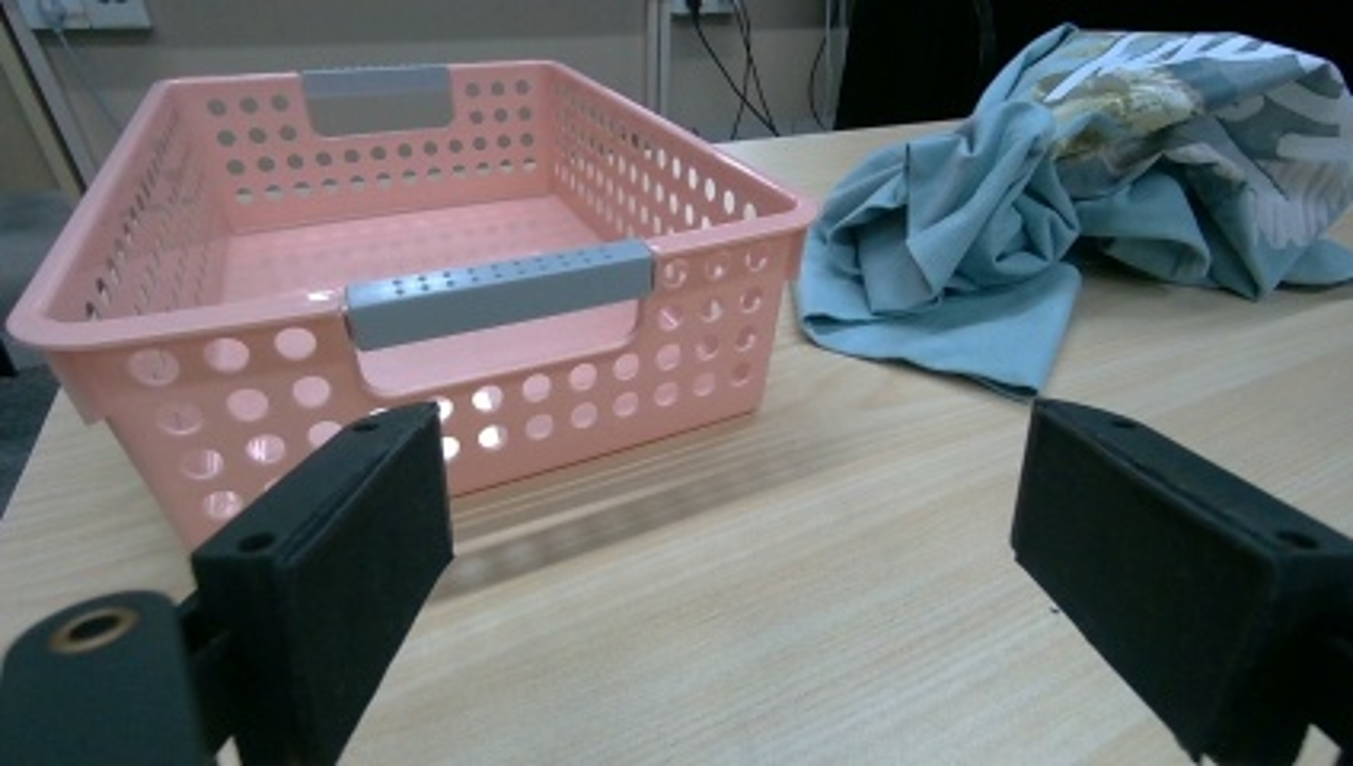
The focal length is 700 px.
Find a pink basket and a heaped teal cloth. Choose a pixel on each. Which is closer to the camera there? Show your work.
Pink basket: pixel (365, 240), depth ≈ 39.3 cm
Heaped teal cloth: pixel (1153, 145), depth ≈ 33.9 cm
Compare the depths: 33.9 < 39.3
Closer to the camera: heaped teal cloth
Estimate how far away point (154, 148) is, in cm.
28.4
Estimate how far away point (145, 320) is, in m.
0.151
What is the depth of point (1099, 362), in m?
0.310
